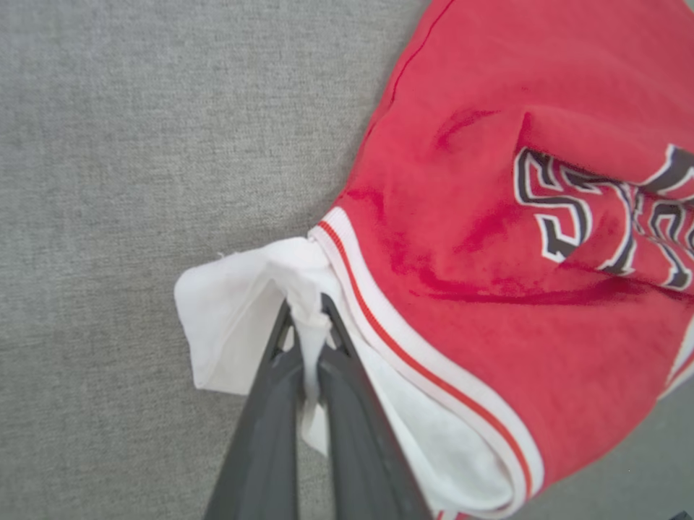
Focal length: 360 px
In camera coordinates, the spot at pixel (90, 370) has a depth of 10.6 centimeters.
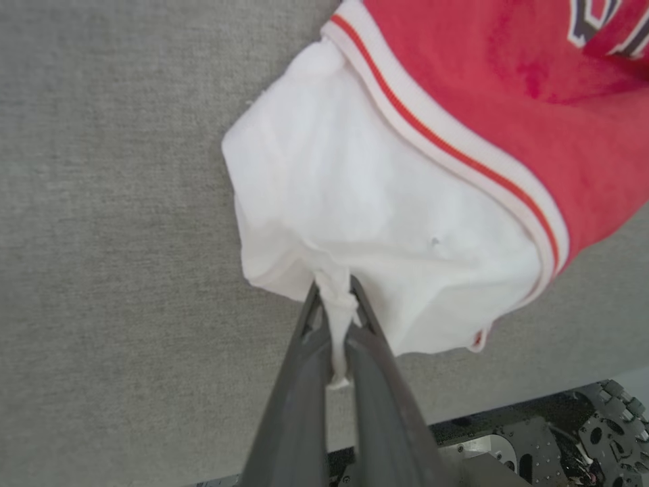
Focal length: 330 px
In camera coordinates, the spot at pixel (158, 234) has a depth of 11.0 centimeters.
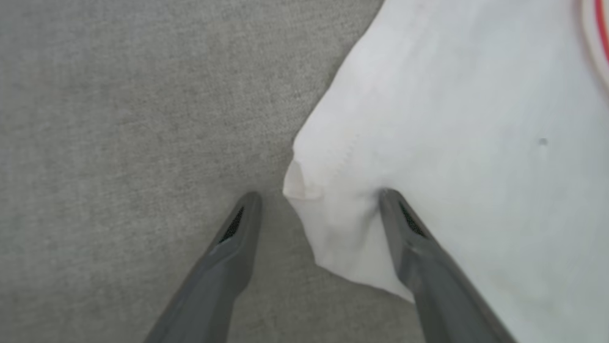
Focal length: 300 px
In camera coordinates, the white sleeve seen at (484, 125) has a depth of 9.5 centimeters.
